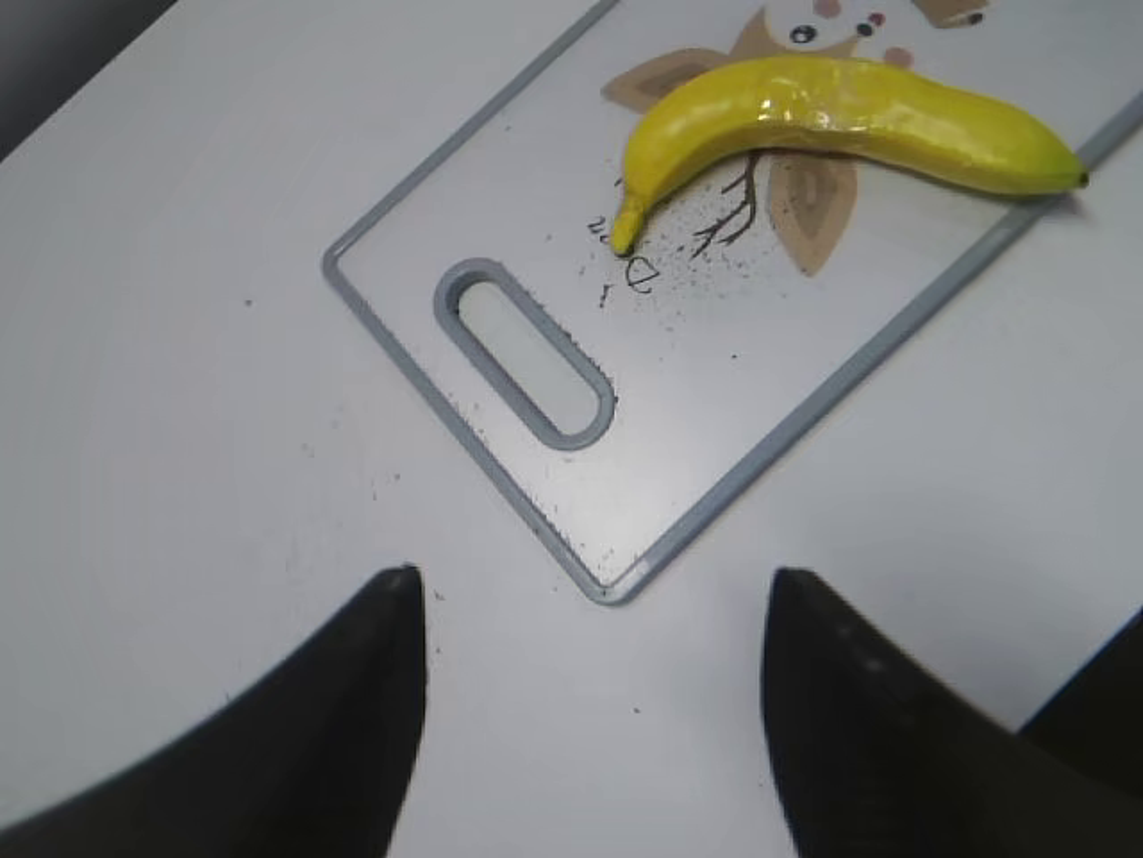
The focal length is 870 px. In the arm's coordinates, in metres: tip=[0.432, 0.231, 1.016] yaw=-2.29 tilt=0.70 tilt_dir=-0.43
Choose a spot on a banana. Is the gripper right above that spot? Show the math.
Banana: pixel (863, 108)
Going straight down, the gripper lands at: (726, 672)
Gap right in the image ≈ 0.066 m
Gap up in the image ≈ 0.219 m
Image right, in the arm's axes = (cos(yaw), sin(yaw)) = (cos(-2.29), sin(-2.29)) = (-0.659, -0.752)
Image up, in the arm's axes = (-sin(yaw), cos(yaw)) = (0.752, -0.659)
Move = gap right · image right + gap up · image up = 0.066 · (-0.659, -0.752) + 0.219 · (0.752, -0.659) = (0.121, -0.194) m
Goal = tip + move = (0.432, 0.231) + (0.121, -0.194) = (0.553, 0.037) m
Distance to move = √(0.121² + (-0.194)²) = 0.229 m
Lined up (within 0.02 m)? 0.229 ≥ 0.02, so no
